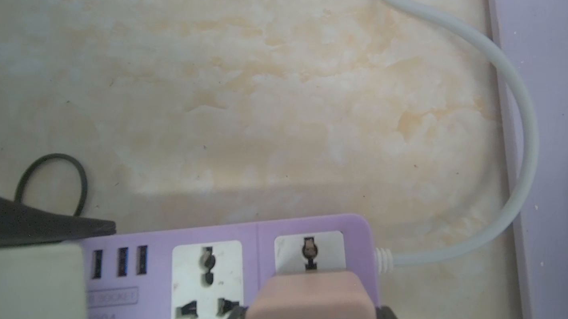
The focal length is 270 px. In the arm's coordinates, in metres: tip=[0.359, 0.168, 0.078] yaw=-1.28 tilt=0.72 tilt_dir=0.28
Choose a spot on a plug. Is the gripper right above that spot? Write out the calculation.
Plug: pixel (303, 310)
Going straight down, the gripper lands at: (313, 302)
Error right in the image ~ -0.003 m
Error up in the image ~ 0.001 m
Image right, in the arm's axes = (cos(yaw), sin(yaw)) = (cos(-1.28), sin(-1.28)) = (0.287, -0.958)
Image up, in the arm's axes = (-sin(yaw), cos(yaw)) = (0.958, 0.287)
Move = error right * image right + error up * image up = -0.003 * (0.287, -0.958) + 0.001 * (0.958, 0.287) = (0.000, 0.003) m
Target = tip + move = (0.359, 0.168) + (0.000, 0.003) = (0.359, 0.171) m
Length of the move = sqrt(0.000**2 + 0.003**2) = 0.003 m
Lined up (within 0.02 m)? 0.003 < 0.02, so yes
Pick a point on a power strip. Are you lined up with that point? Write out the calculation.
Power strip: pixel (167, 280)
Going straight down, the gripper lands at: (313, 302)
Error right in the image ~ -0.064 m
Error up in the image ~ 0.001 m
Image right, in the arm's axes = (cos(yaw), sin(yaw)) = (cos(-1.28), sin(-1.28)) = (0.287, -0.958)
Image up, in the arm's axes = (-sin(yaw), cos(yaw)) = (0.958, 0.287)
Move = error right * image right + error up * image up = -0.064 * (0.287, -0.958) + 0.001 * (0.958, 0.287) = (-0.017, 0.062) m
Target = tip + move = (0.359, 0.168) + (-0.017, 0.062) = (0.342, 0.230) m
Length of the move = sqrt((-0.017)**2 + 0.062**2) = 0.064 m
Lined up (within 0.02 m)? 0.064 >= 0.02, so no
